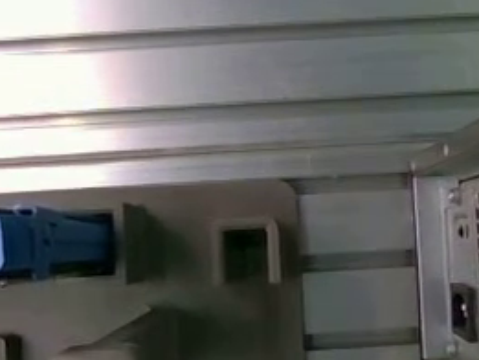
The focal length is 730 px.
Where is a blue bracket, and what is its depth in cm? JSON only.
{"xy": [28, 243], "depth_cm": 22.1}
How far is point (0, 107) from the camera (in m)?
0.372
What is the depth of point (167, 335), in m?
0.344
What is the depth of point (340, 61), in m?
0.374
